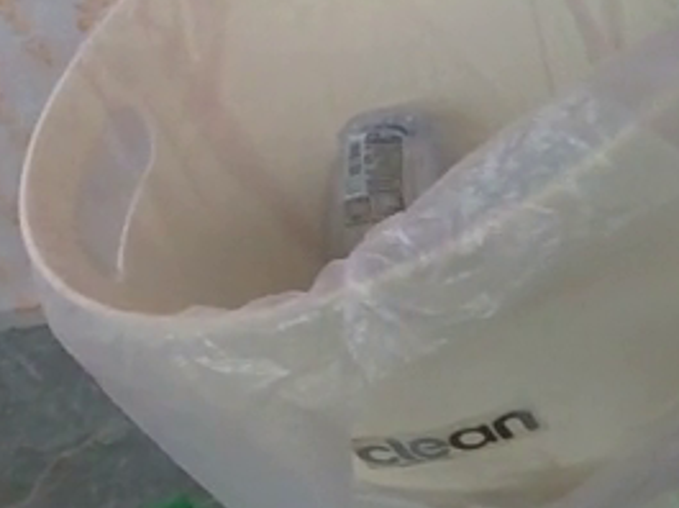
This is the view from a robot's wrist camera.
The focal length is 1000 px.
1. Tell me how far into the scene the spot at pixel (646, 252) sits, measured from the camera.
around 21 centimetres
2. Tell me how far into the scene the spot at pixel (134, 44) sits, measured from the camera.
around 41 centimetres
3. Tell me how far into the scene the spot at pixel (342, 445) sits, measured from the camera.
around 24 centimetres
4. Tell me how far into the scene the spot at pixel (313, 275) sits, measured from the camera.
around 49 centimetres
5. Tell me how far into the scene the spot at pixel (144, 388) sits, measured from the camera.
around 26 centimetres
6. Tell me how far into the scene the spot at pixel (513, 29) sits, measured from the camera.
around 46 centimetres
